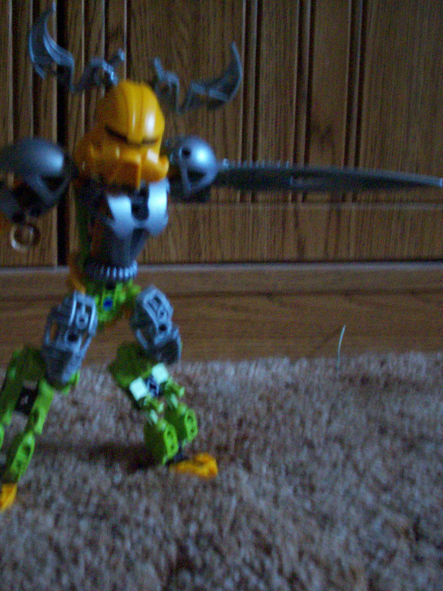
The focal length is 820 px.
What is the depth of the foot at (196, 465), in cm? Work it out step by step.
Opposite edges: (169, 467), (217, 467)
Real size ≈ 2.4 cm
Apparent size = 217 - 169 = 48 px
Distance = focal length * real size / apparent size = 820 * 2.4 / 48 = 41.0 cm
